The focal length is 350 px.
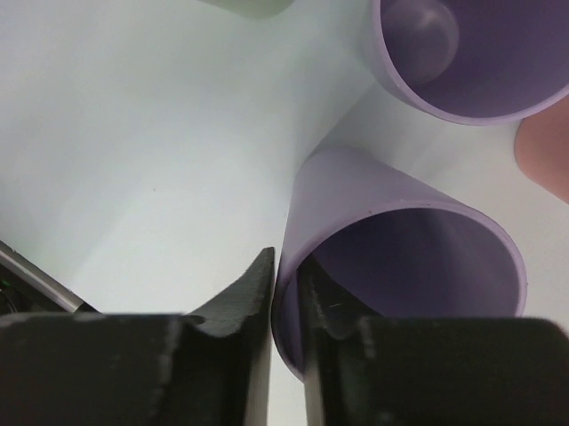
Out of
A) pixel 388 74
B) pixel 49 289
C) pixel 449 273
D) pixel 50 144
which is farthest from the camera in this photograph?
pixel 49 289

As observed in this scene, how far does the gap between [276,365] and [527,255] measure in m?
0.209

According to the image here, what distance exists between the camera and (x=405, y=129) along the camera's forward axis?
0.219 metres

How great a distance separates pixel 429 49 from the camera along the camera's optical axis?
0.203 meters

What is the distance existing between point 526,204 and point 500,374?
9.46 inches

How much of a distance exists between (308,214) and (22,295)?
11.18 inches

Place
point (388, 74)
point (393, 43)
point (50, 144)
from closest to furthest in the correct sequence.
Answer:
point (388, 74), point (393, 43), point (50, 144)

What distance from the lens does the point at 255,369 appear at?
2.79 inches

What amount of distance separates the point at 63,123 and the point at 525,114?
10.55 inches

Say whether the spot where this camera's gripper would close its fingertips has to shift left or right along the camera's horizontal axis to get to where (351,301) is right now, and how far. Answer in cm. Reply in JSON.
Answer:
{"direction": "right", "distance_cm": 1.7}

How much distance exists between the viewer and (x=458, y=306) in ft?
0.432

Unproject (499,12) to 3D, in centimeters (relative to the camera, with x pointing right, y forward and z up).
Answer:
(9.8, 16.0, 9.4)

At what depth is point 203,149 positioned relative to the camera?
0.773ft

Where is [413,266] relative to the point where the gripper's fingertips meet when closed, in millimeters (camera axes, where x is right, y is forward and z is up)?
(62, 18, -8)

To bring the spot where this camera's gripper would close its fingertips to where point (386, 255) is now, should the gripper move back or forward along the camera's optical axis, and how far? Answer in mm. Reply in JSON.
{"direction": "forward", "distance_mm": 41}

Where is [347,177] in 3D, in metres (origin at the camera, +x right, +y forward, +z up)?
(0.024, 0.143, 0.016)

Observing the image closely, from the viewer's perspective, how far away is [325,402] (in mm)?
63

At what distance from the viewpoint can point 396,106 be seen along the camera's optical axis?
214 millimetres

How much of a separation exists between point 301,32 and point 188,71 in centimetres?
7.5

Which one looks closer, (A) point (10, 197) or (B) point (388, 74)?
(B) point (388, 74)

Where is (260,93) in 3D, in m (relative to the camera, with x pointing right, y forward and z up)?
(-0.018, 0.220, 0.077)

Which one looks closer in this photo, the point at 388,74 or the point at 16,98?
the point at 388,74

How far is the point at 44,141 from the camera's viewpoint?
244mm

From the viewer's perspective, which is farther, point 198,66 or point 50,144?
point 50,144

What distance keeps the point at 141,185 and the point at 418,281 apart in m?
0.195

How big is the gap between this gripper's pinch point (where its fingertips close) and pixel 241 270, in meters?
0.122

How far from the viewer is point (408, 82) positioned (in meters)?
0.209
